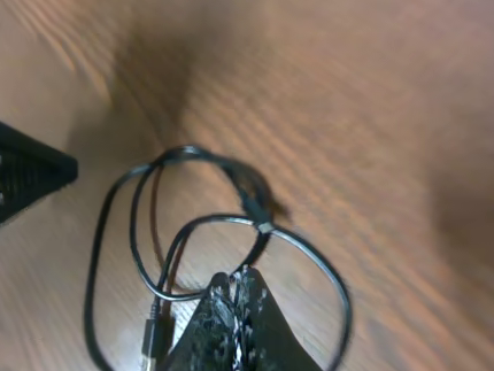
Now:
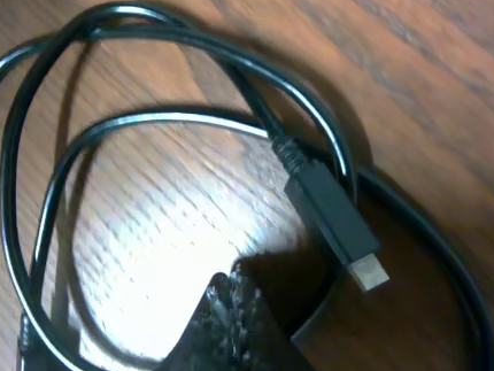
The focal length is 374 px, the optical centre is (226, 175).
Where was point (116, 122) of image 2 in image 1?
[203, 221]
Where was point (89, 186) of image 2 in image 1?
[188, 248]
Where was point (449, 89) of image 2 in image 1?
[333, 215]
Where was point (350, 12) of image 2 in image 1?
[299, 184]
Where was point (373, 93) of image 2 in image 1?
[307, 215]
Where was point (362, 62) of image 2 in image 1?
[303, 203]
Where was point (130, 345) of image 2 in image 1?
hidden
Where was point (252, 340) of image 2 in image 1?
on the gripper
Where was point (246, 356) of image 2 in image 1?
on the gripper
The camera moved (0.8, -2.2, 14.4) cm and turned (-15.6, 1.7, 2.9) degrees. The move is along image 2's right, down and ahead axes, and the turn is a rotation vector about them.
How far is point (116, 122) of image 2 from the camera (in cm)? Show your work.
In image 1: (203, 221)
Lens distortion: small
Without the rotation = (203, 221) rotated by (15.6, -1.7, -2.9) degrees = (191, 120)
Parallax in x = 191 - 116 = 75 px
Pixels from centre = 191 - 226 = -35 px
Depth = (focal length · move right - pixels from centre · move ahead) / parallax = (374 · 0.8 - (-35) · 14.4) / 75 = (299.2 - (-504)) / 75 = 803.2 / 75 = 10.7 cm
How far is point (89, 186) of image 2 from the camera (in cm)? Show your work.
In image 1: (188, 248)
Lens distortion: small
Without the rotation = (188, 248) rotated by (15.6, -1.7, -2.9) degrees = (179, 147)
Parallax in x = 179 - 89 = 90 px
Pixels from centre = 179 - 226 = -47 px
Depth = (focal length · move right - pixels from centre · move ahead) / parallax = (374 · 0.8 - (-47) · 14.4) / 90 = (299.2 - (-676.8)) / 90 = 976 / 90 = 10.8 cm
